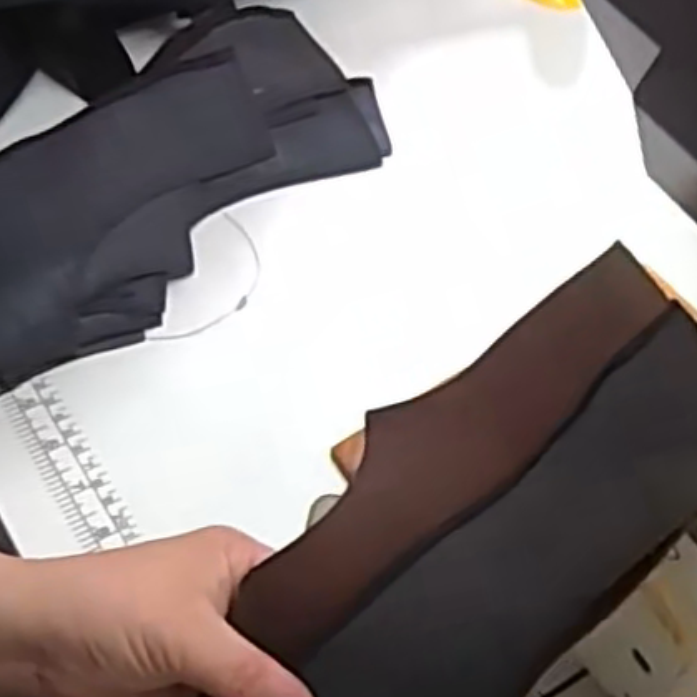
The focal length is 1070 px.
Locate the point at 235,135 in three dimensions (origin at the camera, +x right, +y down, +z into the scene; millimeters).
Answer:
(-62, -115, 585)

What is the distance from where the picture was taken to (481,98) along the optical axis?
0.69m

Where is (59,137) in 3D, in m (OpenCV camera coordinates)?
(-0.147, -0.107, 0.540)

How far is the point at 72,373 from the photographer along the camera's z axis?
19.94 inches

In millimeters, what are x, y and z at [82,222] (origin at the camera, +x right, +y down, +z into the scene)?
(-130, -62, 519)

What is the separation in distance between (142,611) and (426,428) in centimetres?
12.8

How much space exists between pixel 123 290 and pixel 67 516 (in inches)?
4.64

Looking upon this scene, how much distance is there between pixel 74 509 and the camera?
0.47m

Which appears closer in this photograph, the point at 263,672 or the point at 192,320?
the point at 263,672

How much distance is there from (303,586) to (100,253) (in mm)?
223

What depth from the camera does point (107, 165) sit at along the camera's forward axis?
53.8 cm

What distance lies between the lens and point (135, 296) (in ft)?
1.72

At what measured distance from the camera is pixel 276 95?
1.979ft

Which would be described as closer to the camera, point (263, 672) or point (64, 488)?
point (263, 672)

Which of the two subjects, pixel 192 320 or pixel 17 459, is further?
pixel 192 320

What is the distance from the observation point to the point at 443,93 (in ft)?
2.26

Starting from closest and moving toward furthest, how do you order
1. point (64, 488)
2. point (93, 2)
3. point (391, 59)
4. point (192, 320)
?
point (64, 488)
point (192, 320)
point (93, 2)
point (391, 59)

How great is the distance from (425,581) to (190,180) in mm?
296

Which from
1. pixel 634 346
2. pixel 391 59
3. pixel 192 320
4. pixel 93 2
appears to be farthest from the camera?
pixel 391 59

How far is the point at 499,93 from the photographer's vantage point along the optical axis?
2.266 ft

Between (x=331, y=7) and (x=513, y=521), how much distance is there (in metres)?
0.46

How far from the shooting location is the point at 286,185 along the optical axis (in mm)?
596

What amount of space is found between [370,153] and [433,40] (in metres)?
0.13
